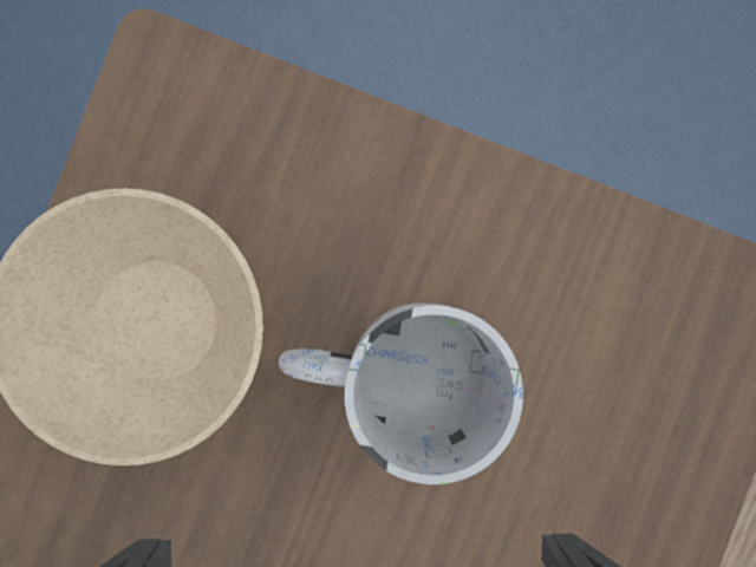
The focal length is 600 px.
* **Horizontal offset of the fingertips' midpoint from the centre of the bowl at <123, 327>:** 117 mm
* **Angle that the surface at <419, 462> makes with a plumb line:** 0°
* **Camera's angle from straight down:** 1°
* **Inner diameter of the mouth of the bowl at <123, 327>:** 122 mm
